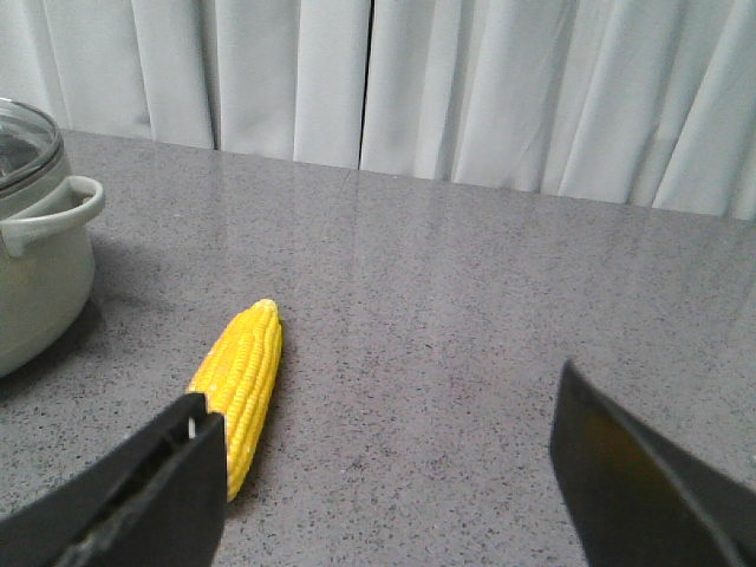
Prompt: Along the gripper's forward direction, how far do the fingertips have left to the corn located at column 240, row 384?
A) 21 cm
B) 10 cm
Response: A

Prompt: How far should the hand move laterally to line up with the corn located at column 240, row 384?
A) left 9 cm
B) right 9 cm
Response: A

